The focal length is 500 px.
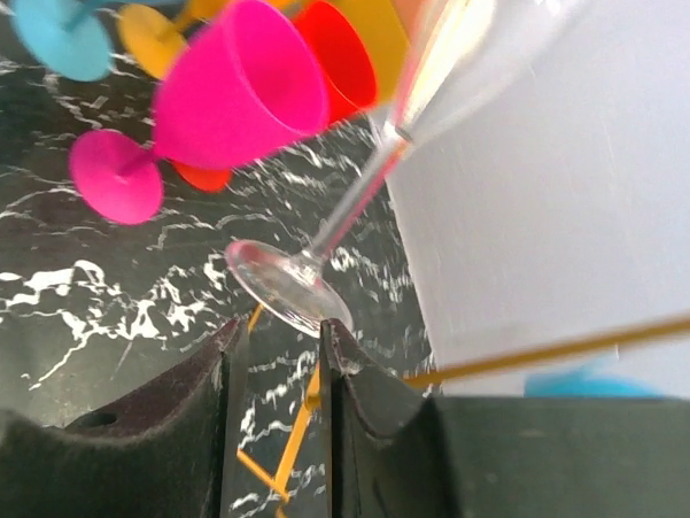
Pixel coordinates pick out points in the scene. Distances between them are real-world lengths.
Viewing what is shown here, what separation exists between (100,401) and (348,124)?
0.524 metres

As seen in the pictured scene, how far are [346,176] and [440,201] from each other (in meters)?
0.156

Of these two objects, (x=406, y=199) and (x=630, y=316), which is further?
(x=406, y=199)

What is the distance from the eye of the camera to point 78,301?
309 millimetres

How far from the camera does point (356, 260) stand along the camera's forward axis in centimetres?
61.9

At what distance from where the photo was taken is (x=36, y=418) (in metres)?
0.268

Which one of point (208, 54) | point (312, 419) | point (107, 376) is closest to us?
point (208, 54)

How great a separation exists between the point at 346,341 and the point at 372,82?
30.7 centimetres

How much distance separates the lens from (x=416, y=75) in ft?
0.640

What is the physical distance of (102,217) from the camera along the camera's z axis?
34.3 centimetres

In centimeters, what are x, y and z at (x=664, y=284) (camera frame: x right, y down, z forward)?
(36.4, 2.9, 59.4)

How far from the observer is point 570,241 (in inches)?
25.36

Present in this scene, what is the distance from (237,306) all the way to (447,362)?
392mm

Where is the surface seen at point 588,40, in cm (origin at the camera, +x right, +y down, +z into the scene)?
(29.8, -26.9, 63.8)

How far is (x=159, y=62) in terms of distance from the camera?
43.2cm

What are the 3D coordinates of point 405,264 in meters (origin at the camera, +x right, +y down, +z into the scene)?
(0.086, 0.009, 0.731)

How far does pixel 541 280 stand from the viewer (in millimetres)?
661

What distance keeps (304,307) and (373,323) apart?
39.8cm

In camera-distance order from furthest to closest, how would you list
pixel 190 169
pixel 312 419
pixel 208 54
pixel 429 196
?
pixel 429 196
pixel 312 419
pixel 190 169
pixel 208 54

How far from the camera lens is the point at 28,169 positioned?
0.307 m

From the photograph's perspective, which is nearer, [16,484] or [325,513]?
[16,484]

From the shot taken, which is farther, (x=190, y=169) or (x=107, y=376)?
(x=190, y=169)

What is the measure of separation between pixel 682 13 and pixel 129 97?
60.5cm
